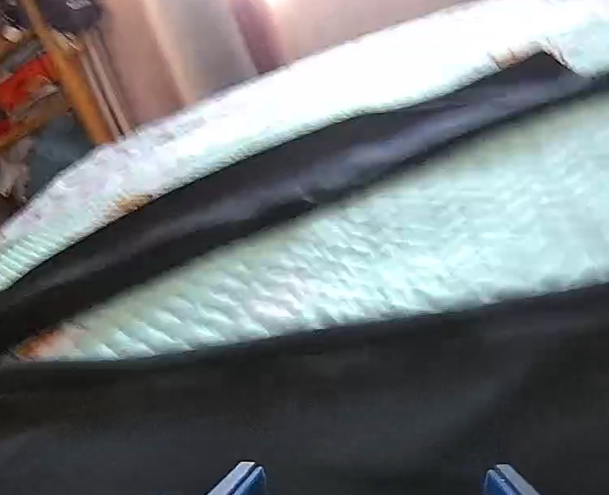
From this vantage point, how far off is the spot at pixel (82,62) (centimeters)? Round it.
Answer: 231
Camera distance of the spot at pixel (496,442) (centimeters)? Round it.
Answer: 18
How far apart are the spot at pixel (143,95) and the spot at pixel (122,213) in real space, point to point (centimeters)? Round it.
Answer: 193
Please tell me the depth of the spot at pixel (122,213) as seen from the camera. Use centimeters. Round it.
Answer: 64
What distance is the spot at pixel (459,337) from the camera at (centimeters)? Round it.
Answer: 23
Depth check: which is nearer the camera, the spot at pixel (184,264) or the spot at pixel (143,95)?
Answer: spot at pixel (184,264)
